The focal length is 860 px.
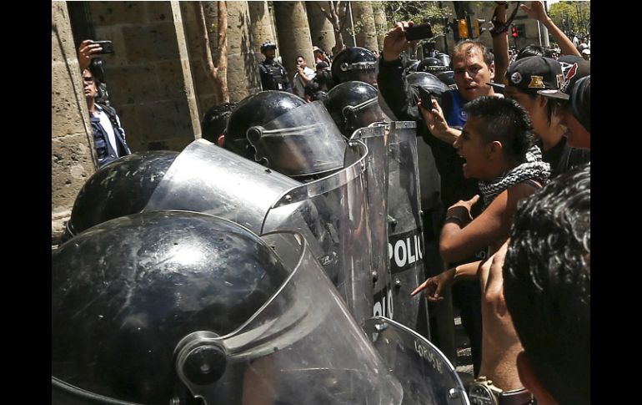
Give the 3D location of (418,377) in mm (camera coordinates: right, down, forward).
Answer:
(223, 400, 1967)

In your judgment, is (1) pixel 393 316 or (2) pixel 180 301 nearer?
(2) pixel 180 301

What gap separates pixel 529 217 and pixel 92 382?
951 millimetres

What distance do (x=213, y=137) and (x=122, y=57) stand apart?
11.6 ft

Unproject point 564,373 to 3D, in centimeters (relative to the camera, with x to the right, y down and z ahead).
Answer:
(29, 20, 102)

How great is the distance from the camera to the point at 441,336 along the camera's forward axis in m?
4.45

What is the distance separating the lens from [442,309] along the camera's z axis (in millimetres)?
4422

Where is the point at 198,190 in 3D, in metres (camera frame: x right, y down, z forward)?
(-0.38, -0.04, 2.64)

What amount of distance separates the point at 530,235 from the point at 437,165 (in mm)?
3342

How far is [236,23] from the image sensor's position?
33.5 feet

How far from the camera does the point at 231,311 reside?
5.43ft

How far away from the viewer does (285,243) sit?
2.07 meters

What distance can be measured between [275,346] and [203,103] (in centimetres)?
842

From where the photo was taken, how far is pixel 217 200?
8.70ft

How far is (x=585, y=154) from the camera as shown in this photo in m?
2.94

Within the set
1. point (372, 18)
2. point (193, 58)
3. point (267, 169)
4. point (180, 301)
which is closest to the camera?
point (180, 301)

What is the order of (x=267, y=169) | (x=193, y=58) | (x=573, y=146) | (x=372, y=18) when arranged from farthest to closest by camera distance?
(x=372, y=18), (x=193, y=58), (x=267, y=169), (x=573, y=146)

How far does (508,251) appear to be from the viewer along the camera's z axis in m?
1.08

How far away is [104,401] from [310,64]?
605 inches

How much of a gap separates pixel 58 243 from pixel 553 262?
3677 millimetres

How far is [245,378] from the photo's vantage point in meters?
1.57

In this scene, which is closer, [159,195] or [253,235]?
[253,235]

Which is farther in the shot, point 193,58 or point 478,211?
point 193,58
